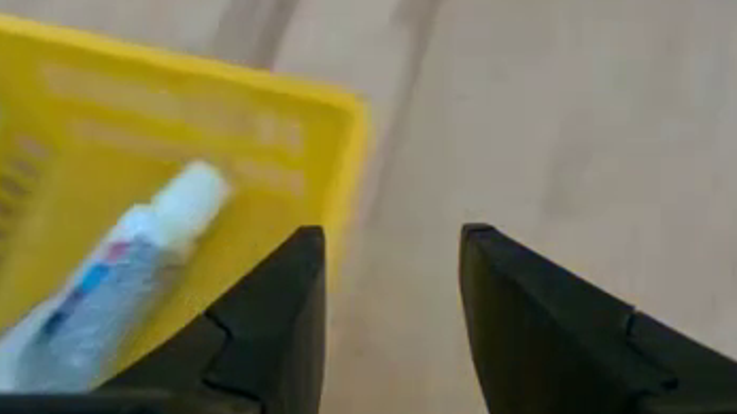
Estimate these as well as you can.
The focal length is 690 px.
<question>Would the centre of the photo get closer to the white toothpaste tube at (54, 355) if the white toothpaste tube at (54, 355) were nudged slightly leftward?</question>
<answer>no</answer>
<question>If this photo were flipped top to bottom, which half would the part of the yellow basket at (58, 119) appear in, right or left?</question>
<answer>left</answer>
